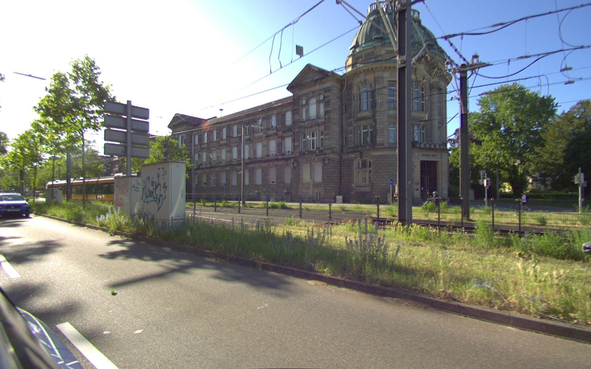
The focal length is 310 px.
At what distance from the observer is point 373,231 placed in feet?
31.9

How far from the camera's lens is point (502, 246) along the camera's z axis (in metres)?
7.27

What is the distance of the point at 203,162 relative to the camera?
6632cm

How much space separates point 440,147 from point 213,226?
38.0 meters

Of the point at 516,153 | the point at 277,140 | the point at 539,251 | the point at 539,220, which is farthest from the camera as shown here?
the point at 516,153

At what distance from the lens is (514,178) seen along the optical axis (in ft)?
194

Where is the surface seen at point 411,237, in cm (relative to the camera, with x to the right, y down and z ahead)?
(345, 150, 878)

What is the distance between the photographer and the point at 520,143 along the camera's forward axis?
55.0 metres

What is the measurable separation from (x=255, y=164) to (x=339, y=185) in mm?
17659

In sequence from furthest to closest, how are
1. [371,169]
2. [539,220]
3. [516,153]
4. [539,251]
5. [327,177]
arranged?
[516,153]
[327,177]
[371,169]
[539,220]
[539,251]

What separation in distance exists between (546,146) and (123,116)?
6133cm

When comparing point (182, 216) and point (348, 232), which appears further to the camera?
point (348, 232)

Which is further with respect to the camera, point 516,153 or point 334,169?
point 516,153

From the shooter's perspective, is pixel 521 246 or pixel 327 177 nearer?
pixel 521 246

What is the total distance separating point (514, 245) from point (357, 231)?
13.8 ft

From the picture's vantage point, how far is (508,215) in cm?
1696

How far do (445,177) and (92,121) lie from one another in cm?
3792

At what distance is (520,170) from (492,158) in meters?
6.69

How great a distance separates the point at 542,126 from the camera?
60.4 m

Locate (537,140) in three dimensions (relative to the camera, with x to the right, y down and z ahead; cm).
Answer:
(4461, -761, 5544)

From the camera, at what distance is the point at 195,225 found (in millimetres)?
8250

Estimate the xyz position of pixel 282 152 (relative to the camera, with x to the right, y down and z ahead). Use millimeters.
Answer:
(-1426, -4844, 49797)

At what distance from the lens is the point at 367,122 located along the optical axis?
131 ft
